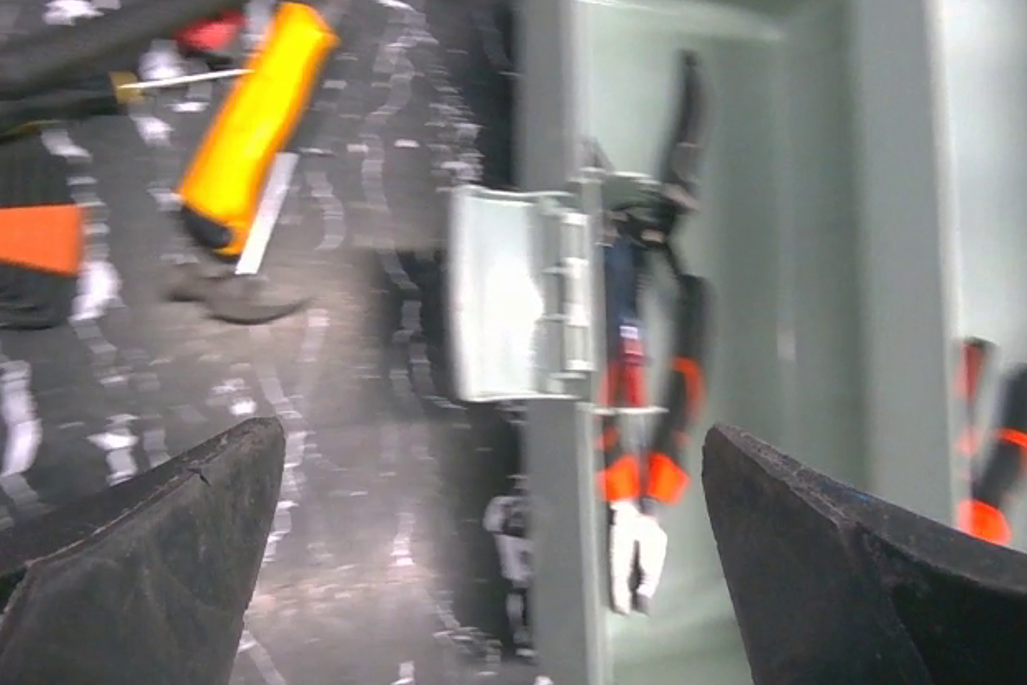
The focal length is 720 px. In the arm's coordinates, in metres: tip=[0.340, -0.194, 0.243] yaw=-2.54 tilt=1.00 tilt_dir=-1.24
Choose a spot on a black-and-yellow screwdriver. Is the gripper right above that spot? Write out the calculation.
Black-and-yellow screwdriver: at (12, 91)
Going straight down, the gripper lands at: (323, 419)
Offset right in the picture ≈ -0.134 m
Offset up in the picture ≈ 0.135 m
Picture right, in the arm's axes = (cos(yaw), sin(yaw)) = (cos(-2.54), sin(-2.54)) = (-0.824, -0.566)
Picture up, in the arm's axes = (-sin(yaw), cos(yaw)) = (0.566, -0.824)
Move = offset right × picture right + offset up × picture up = -0.134 × (-0.824, -0.566) + 0.135 × (0.566, -0.824) = (0.187, -0.035) m
Target = tip + move = (0.340, -0.194) + (0.187, -0.035) = (0.527, -0.229) m
Distance to move = √(0.187² + (-0.035)²) = 0.190 m
Lined up (within 0.02 m)? 0.190 ≥ 0.02, so no
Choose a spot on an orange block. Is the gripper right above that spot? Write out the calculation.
Orange block: at (12, 233)
Going straight down, the gripper lands at: (323, 419)
Offset right in the picture ≈ -0.136 m
Offset up in the picture ≈ 0.080 m
Picture right, in the arm's axes = (cos(yaw), sin(yaw)) = (cos(-2.54), sin(-2.54)) = (-0.824, -0.566)
Picture up, in the arm's axes = (-sin(yaw), cos(yaw)) = (0.566, -0.824)
Move = offset right × picture right + offset up × picture up = -0.136 × (-0.824, -0.566) + 0.080 × (0.566, -0.824) = (0.157, 0.011) m
Target = tip + move = (0.340, -0.194) + (0.157, 0.011) = (0.497, -0.183) m
Distance to move = √(0.157² + 0.011²) = 0.157 m
Lined up (within 0.02 m)? 0.157 ≥ 0.02, so no
